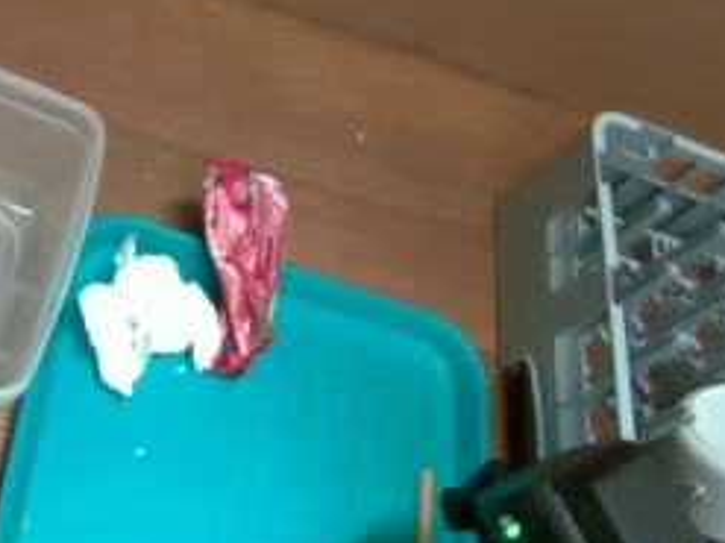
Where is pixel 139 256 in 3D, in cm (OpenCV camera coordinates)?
(-14.0, -1.0, 59.4)

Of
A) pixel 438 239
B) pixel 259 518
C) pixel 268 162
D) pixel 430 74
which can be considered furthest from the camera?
pixel 430 74

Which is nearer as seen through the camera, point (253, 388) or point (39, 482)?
point (39, 482)

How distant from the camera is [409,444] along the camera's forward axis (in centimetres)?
63.9

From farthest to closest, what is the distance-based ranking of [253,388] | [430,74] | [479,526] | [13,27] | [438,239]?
1. [430,74]
2. [438,239]
3. [13,27]
4. [253,388]
5. [479,526]

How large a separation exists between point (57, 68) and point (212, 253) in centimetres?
17.9

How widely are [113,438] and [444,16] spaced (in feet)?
1.450

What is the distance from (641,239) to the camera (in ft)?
2.643

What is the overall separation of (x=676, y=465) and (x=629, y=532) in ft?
0.928

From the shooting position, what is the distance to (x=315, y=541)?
571mm

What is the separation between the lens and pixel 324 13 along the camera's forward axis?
2.580ft

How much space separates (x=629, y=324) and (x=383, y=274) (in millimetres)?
197

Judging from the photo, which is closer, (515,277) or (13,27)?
(13,27)

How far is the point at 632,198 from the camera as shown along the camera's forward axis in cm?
77.8

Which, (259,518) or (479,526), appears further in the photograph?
(259,518)

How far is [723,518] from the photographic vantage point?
63.5 centimetres

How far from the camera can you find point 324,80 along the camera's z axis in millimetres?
765

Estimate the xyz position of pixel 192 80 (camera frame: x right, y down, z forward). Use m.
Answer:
(-0.124, -0.138, 0.698)

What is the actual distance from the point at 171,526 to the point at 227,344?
0.118m

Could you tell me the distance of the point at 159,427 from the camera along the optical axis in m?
0.552

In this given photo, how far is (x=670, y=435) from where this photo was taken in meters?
0.657

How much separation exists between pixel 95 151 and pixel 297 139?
24.5 centimetres

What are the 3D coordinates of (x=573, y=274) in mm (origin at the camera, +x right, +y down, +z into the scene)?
(134, 4, 684)
